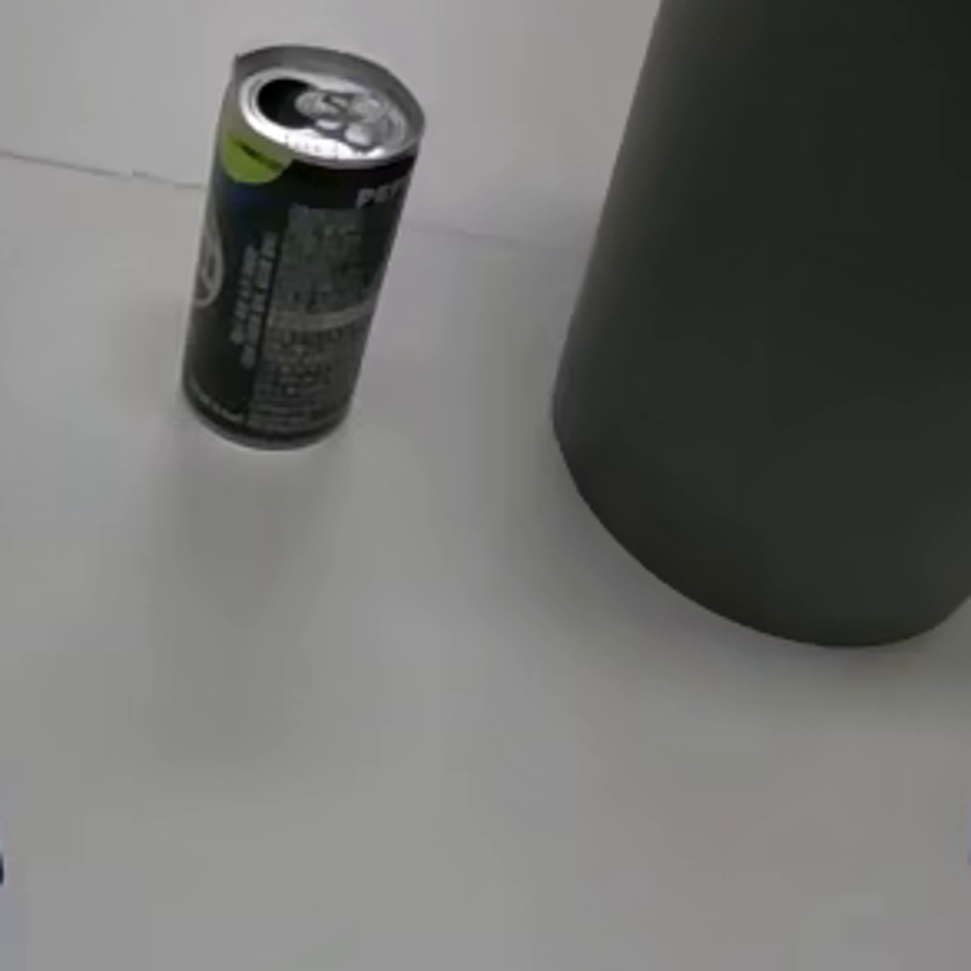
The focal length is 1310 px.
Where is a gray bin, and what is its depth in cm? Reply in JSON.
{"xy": [969, 77], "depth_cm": 25.9}
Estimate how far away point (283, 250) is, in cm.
33.4
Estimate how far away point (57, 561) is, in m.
0.342
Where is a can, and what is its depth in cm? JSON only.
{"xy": [306, 180], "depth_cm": 31.9}
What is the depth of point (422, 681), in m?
0.349
